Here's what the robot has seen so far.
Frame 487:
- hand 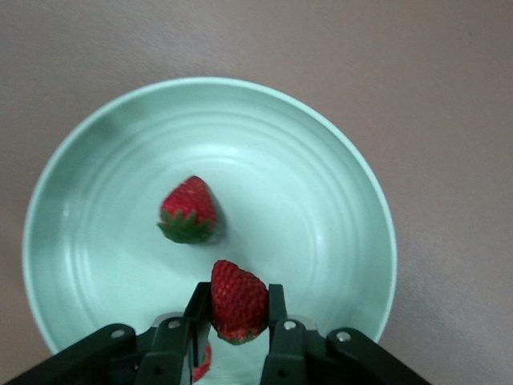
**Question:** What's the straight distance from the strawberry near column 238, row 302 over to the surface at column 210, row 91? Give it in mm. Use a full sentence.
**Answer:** The straight-line distance between the strawberry near column 238, row 302 and the surface at column 210, row 91 is 104 mm.

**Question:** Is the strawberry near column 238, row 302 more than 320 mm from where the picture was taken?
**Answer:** No

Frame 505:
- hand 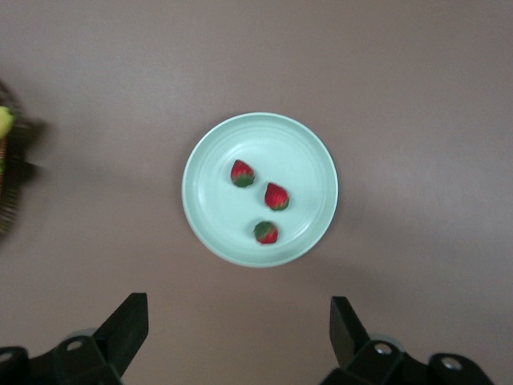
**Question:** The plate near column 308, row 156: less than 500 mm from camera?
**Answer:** Yes

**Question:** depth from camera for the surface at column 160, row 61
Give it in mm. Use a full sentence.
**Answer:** The distance between the lens and the surface at column 160, row 61 is 397 mm.

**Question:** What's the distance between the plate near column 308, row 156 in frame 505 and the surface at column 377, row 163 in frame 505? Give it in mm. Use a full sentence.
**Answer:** The vector from the plate near column 308, row 156 in frame 505 to the surface at column 377, row 163 in frame 505 has a length of 95 mm.

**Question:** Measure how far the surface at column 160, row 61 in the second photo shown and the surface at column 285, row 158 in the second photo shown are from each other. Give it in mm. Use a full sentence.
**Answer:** The distance separating the surface at column 160, row 61 in the second photo shown and the surface at column 285, row 158 in the second photo shown is roughly 204 mm.

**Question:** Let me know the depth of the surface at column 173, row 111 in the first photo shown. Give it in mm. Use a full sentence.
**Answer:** From the lens, the surface at column 173, row 111 in the first photo shown is about 166 mm away.

